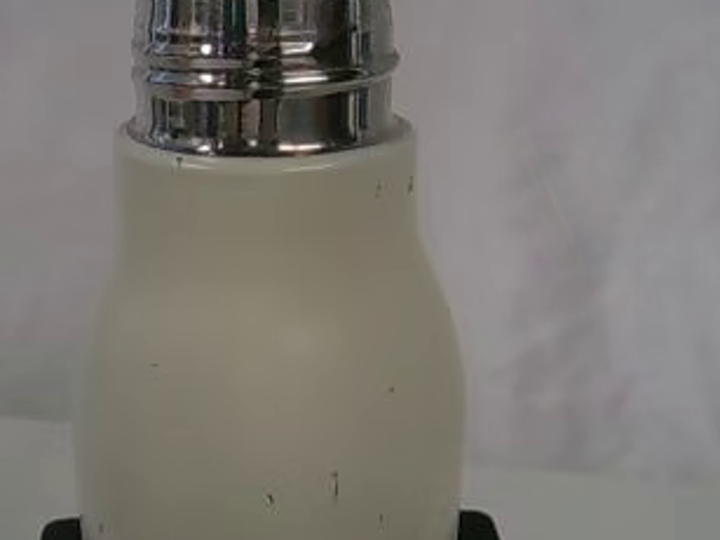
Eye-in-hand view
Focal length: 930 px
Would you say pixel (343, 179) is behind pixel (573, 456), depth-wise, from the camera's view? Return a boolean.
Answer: false
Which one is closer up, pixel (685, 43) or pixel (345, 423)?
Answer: pixel (345, 423)
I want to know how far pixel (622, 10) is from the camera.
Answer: 19.7 inches
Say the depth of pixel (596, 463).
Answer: 22.1 inches
